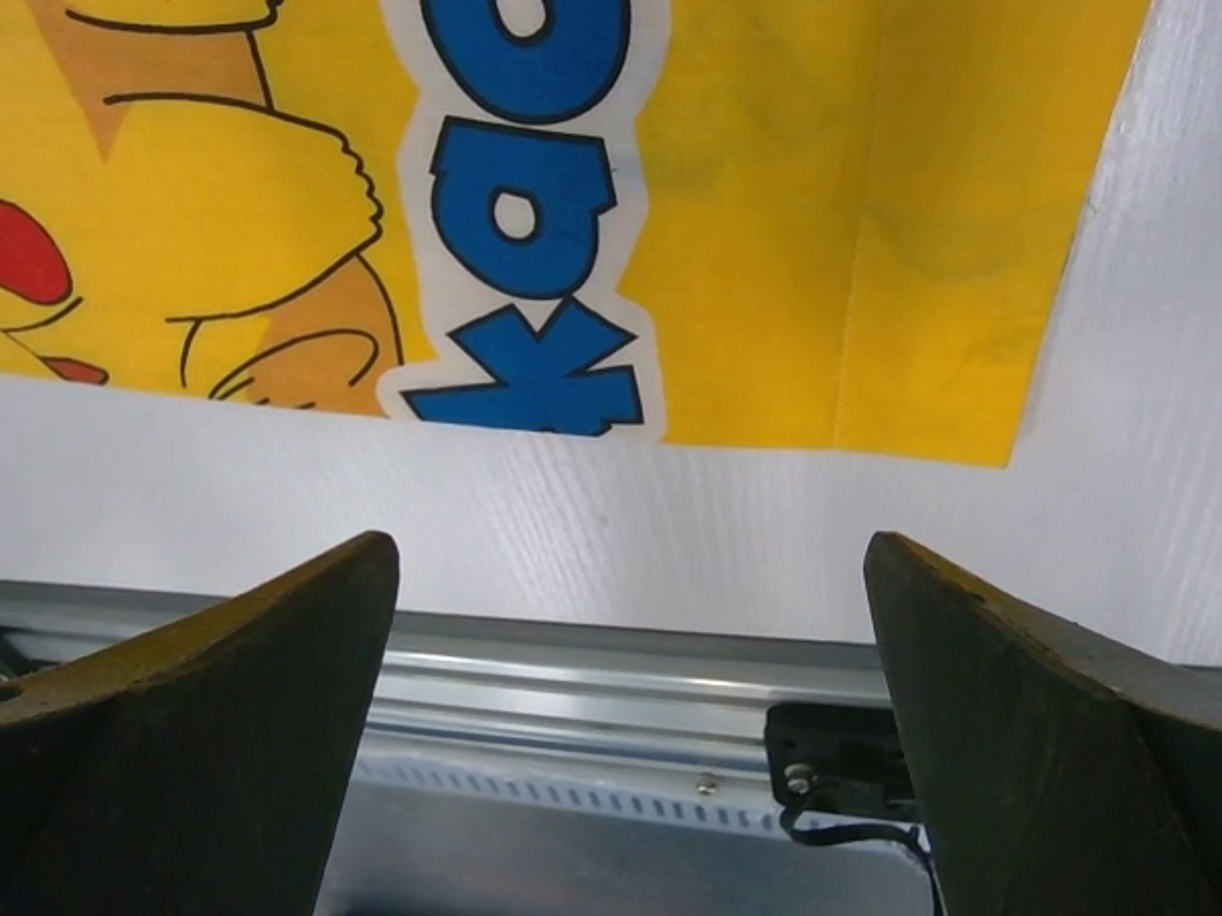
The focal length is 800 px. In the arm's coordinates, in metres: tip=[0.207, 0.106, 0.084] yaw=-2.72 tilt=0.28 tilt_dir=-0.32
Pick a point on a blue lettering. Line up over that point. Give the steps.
Blue lettering: at (548, 75)
Where the gripper would land: (690, 341)
Offset right in the image ≈ -0.032 m
Offset up in the image ≈ 0.064 m
Image right, in the arm's axes = (cos(yaw), sin(yaw)) = (cos(-2.72), sin(-2.72)) = (-0.912, -0.409)
Image up, in the arm's axes = (-sin(yaw), cos(yaw)) = (0.409, -0.912)
Move = offset right * image right + offset up * image up = -0.032 * (-0.912, -0.409) + 0.064 * (0.409, -0.912) = (0.055, -0.045) m
New position = tip + move = (0.207, 0.106) + (0.055, -0.045) = (0.262, 0.061) m
Distance to move = sqrt(0.055^2 + (-0.045)^2) = 0.071 m
Lined up before moving (within 0.02 m)? 0.071 >= 0.02, so no
